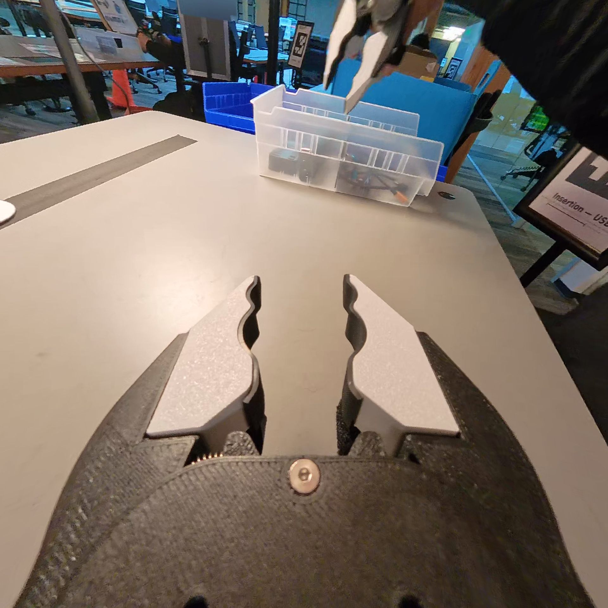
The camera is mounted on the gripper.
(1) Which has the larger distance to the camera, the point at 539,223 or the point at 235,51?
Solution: the point at 235,51
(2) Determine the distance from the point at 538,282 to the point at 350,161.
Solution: 231.6 cm
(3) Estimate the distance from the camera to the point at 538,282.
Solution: 194.9 cm
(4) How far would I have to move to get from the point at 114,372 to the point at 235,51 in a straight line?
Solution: 209.2 cm
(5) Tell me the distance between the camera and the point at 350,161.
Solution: 40.0 cm
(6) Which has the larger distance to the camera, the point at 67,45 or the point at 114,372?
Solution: the point at 67,45
